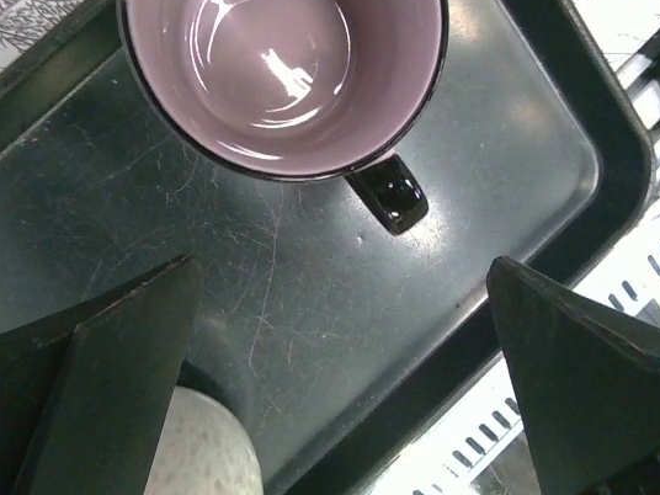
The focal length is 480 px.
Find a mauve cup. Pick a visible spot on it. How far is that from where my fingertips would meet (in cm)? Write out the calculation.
Where the fingertips would meet: pixel (343, 266), depth ≈ 14.9 cm
Mauve cup: pixel (315, 30), depth ≈ 16.1 cm
Forward = object depth - fingertip depth = 16.1 - 14.9 = 1.2 cm
Right of the fingertips ≈ -1.0 cm
Down from the fingertips ≈ -7.8 cm
Straight-line distance = sqrt(forward^2 + right^2 + down^2) = sqrt(1.2^2 + (-1.0)^2 + (-7.8)^2) = 8.0 cm
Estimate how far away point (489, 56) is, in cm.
23.4
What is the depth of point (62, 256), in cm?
20.5
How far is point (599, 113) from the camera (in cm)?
24.5
